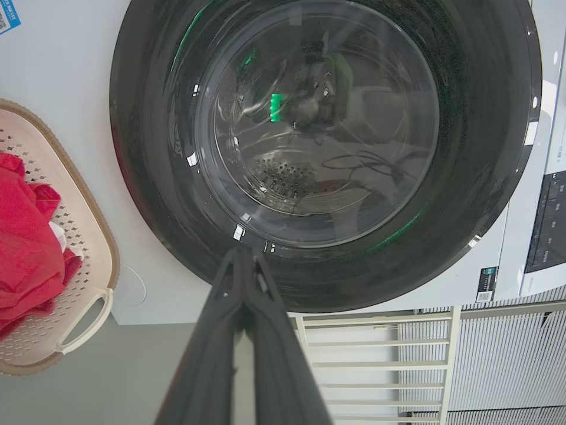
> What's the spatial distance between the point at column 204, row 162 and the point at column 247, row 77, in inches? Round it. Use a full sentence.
distance from the point at column 204, row 162 to the point at column 247, row 77 is roughly 5 in
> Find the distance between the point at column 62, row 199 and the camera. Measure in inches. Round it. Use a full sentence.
The depth of the point at column 62, row 199 is 14 in.
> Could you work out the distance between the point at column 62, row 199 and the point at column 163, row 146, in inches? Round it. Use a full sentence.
The distance separating the point at column 62, row 199 and the point at column 163, row 146 is roughly 7 in.
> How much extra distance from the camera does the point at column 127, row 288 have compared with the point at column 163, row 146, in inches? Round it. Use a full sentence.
From the camera, the point at column 127, row 288 is more distant than the point at column 163, row 146 by 6 in.
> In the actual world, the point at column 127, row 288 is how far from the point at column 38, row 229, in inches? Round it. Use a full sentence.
A string stretched from the point at column 127, row 288 to the point at column 38, row 229 would measure 8 in.
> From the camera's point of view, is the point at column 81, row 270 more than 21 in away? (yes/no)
No
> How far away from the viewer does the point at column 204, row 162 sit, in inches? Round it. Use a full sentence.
Relative to the camera, the point at column 204, row 162 sits at a depth of 14 in.
